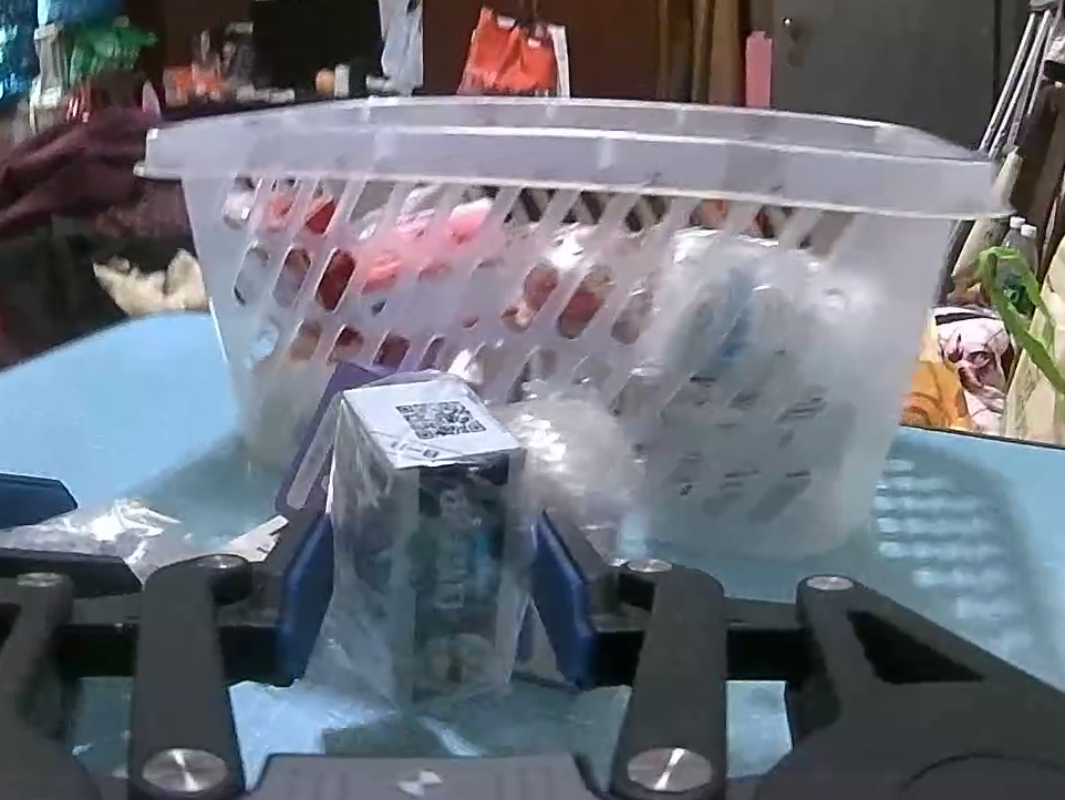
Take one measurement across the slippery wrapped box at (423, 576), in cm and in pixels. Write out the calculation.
Physical size ≈ 5.9 cm
Opposite edges: (419, 704), (432, 373)
Size in the image = sqrt((432 - 419)^2 + (704 - 373)^2) = 331 px
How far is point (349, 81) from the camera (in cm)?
293.2
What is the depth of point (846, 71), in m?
2.322
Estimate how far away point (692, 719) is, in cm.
6.4
